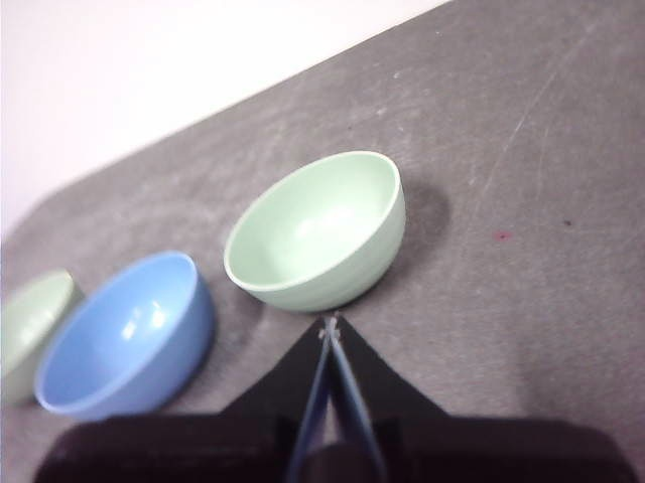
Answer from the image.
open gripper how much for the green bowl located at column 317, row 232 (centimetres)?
Just about 12.0 centimetres.

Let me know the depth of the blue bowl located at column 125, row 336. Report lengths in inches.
I'd estimate 15.3 inches.

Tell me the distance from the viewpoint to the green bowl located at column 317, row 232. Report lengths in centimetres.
Its depth is about 37.8 centimetres.

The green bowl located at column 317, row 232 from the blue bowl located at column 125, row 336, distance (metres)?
Around 0.186 metres, point to point.

